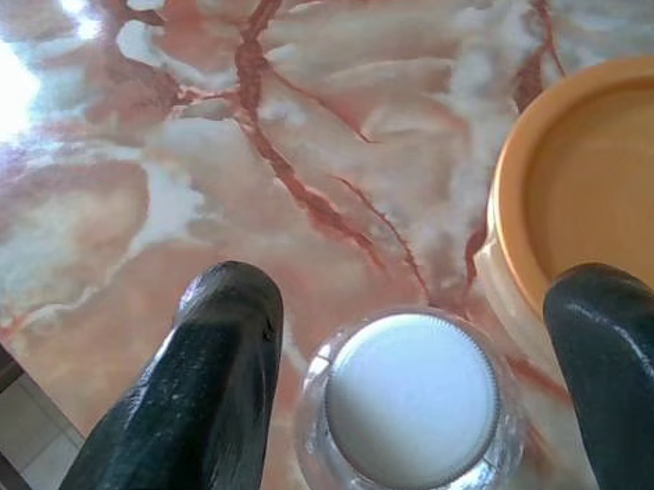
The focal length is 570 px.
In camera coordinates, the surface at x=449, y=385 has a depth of 8.6 centimeters.
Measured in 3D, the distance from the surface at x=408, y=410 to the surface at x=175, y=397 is 3.7 centimeters.
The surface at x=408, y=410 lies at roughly 8.6 centimeters from the camera.
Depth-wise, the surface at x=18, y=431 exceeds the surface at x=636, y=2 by 72.5 centimeters.
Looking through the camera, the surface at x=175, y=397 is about 6.6 centimeters away.
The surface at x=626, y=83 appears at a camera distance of 19.9 centimeters.
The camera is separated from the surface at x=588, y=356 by 8.6 centimeters.
